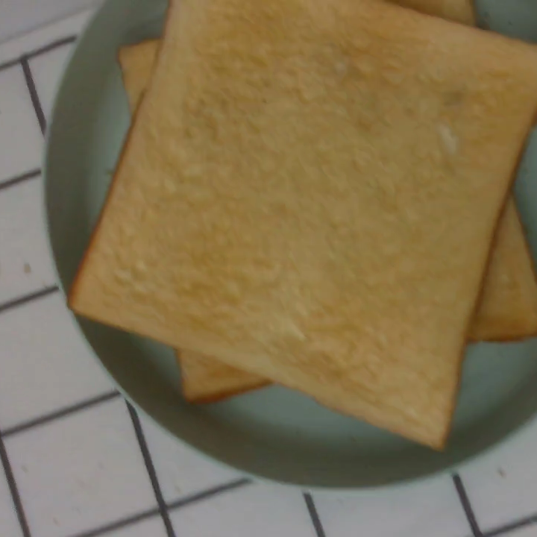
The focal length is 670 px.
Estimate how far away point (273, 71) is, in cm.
22.5
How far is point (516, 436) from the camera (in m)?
0.210
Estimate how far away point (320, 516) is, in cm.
23.2
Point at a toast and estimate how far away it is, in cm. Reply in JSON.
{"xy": [338, 114], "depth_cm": 22.2}
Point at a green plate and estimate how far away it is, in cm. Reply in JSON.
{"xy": [265, 431], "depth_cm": 23.2}
